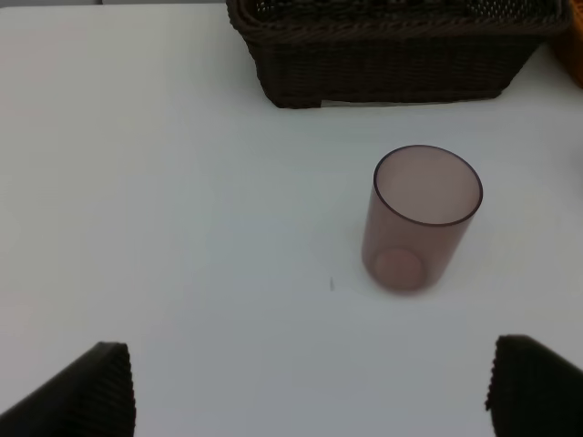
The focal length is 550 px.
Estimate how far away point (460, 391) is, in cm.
36.6
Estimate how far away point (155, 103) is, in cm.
52.6
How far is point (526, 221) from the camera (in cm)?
45.7
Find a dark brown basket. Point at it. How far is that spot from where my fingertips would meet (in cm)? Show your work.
Where the fingertips would meet: at (311, 356), depth ≈ 12.4 cm
Dark brown basket: at (393, 68), depth ≈ 49.5 cm
Forward = object depth - fingertip depth = 49.5 - 12.4 = 37.1 cm
Right of the fingertips ≈ 8.3 cm
Down from the fingertips ≈ -16.7 cm
Straight-line distance = √(forward² + right² + down²) = √(37.1² + 8.3² + (-16.7)²) = 41.5 cm
